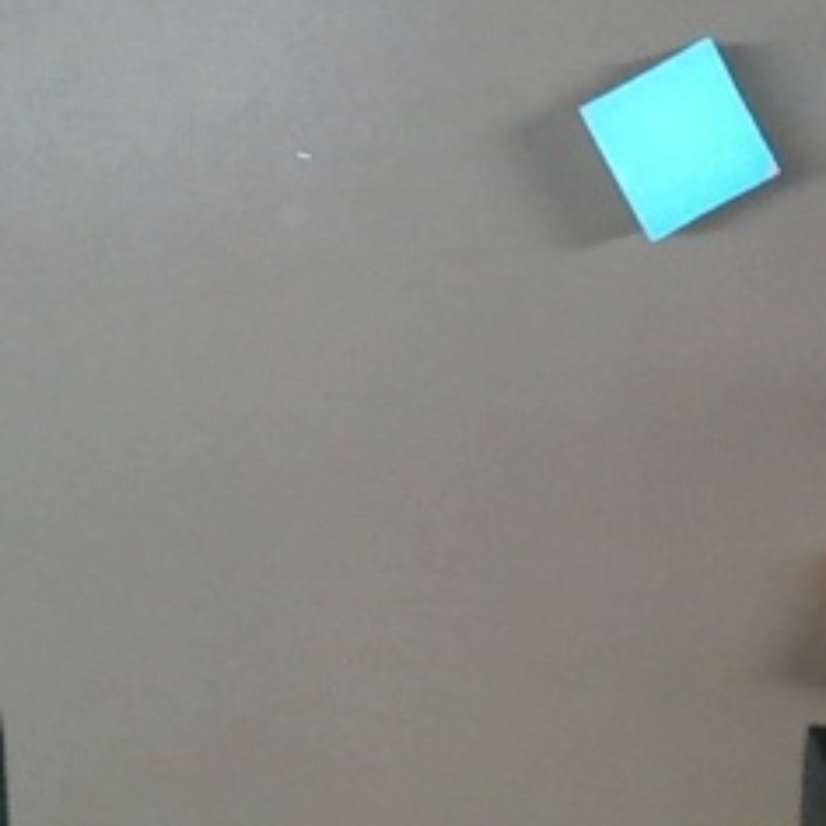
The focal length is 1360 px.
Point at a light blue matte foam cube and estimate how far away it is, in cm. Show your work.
Location: (677, 134)
Edges: (644, 71), (716, 207)
Size in the image = √((716 - 644)² + (207 - 71)²) = 154 px
Real size ≈ 6.1 cm
Depth = focal length × real size / size in the image = 1360 × 6.1 / 154 = 53.9 cm
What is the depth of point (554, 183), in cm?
60.6
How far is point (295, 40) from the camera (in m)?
0.60
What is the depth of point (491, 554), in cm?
63.3
